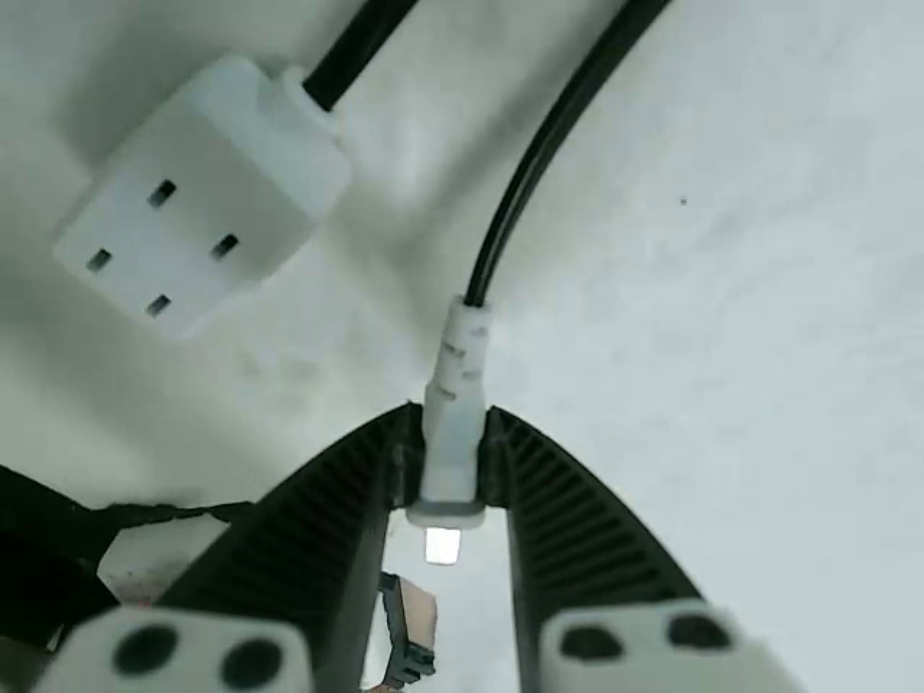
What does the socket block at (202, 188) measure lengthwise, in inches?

2.0 in

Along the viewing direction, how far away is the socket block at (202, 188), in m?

0.102 m

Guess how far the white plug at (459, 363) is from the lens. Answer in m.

0.116 m

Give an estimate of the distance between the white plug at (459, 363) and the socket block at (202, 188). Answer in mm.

50 mm

